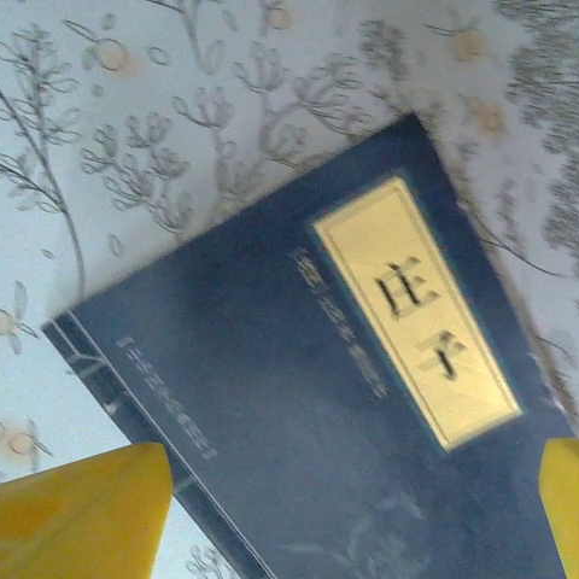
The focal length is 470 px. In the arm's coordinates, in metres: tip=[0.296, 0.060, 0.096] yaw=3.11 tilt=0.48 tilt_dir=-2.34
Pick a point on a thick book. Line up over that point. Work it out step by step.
Thick book: pixel (327, 364)
Spot straight below the gripper: (289, 377)
Offset right in the image ≈ 0.012 m
Offset up in the image ≈ 0.004 m
Image right, in the arm's axes = (cos(yaw), sin(yaw)) = (cos(3.11), sin(3.11)) = (-1.000, 0.032)
Image up, in the arm's axes = (-sin(yaw), cos(yaw)) = (-0.032, -1.000)
Move = offset right × image right + offset up × image up = 0.012 × (-1.000, 0.032) + 0.004 × (-0.032, -1.000) = (-0.012, -0.004) m
Goal = tip + move = (0.296, 0.060) + (-0.012, -0.004) = (0.284, 0.056) m
Distance to move = √((-0.012)² + (-0.004)²) = 0.013 m
Lined up already (within 0.02 m)? 0.013 < 0.02, so yes
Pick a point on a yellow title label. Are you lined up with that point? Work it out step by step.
Yellow title label: pixel (379, 241)
Spot straight below the gripper: (289, 377)
Offset right in the image ≈ 0.027 m
Offset up in the image ≈ 0.044 m
Image right, in the arm's axes = (cos(yaw), sin(yaw)) = (cos(3.11), sin(3.11)) = (-1.000, 0.032)
Image up, in the arm's axes = (-sin(yaw), cos(yaw)) = (-0.032, -1.000)
Move = offset right × image right + offset up × image up = 0.027 × (-1.000, 0.032) + 0.044 × (-0.032, -1.000) = (-0.028, -0.043) m
Goal = tip + move = (0.296, 0.060) + (-0.028, -0.043) = (0.268, 0.017) m
Distance to move = √((-0.028)² + (-0.043)²) = 0.051 m
Lined up (within 0.02 m)? 0.051 ≥ 0.02, so no
